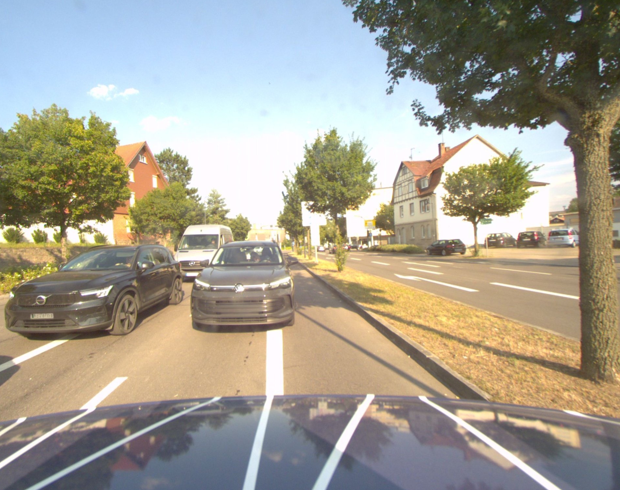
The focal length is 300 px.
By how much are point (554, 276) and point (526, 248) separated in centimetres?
1933

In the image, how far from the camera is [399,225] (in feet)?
146

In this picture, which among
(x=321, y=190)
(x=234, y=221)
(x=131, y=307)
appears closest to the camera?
(x=131, y=307)

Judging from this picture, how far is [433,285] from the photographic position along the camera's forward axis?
1103cm

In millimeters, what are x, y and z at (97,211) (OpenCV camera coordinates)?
(-12608, -2012, 16059)

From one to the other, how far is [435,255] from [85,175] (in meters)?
28.6

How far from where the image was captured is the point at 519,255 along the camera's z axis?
24348 millimetres

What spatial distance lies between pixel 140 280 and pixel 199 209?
3689 centimetres

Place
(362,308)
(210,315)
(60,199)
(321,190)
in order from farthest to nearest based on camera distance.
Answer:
1. (60,199)
2. (321,190)
3. (362,308)
4. (210,315)

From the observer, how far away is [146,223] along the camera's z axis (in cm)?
2269

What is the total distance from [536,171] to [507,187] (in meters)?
2.00

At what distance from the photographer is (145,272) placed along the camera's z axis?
5628 millimetres

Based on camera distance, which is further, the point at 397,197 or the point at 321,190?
the point at 397,197

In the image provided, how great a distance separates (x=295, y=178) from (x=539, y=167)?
1774 cm

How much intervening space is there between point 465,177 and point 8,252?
31715 mm

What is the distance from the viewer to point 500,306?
7.77 meters

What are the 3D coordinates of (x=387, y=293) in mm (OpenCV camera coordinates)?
(2141, 1392, 8857)

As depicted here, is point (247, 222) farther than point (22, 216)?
Yes

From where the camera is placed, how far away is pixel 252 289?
187 inches

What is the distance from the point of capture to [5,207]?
11441 mm

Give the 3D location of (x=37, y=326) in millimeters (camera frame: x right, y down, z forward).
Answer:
(-4052, 1215, 3893)

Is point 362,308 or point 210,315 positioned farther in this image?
point 362,308

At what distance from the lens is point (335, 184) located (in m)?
12.9
